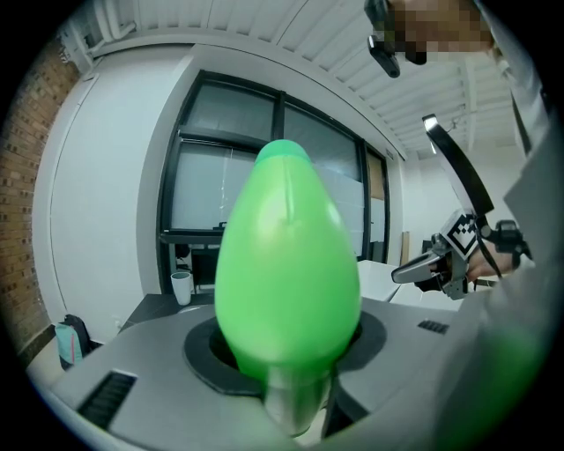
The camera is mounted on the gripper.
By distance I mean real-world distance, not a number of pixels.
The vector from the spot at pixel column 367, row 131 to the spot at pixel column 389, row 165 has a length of 1.10 m.
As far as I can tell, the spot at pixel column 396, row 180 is 2.21 m from the camera.
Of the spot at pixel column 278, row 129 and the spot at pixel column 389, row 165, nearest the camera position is the spot at pixel column 278, row 129.
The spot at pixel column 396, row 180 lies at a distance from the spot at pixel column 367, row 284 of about 2.39 m.
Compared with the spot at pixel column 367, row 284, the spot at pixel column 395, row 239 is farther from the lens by 1.13 m.
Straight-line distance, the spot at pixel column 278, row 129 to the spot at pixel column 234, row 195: 0.80 m.
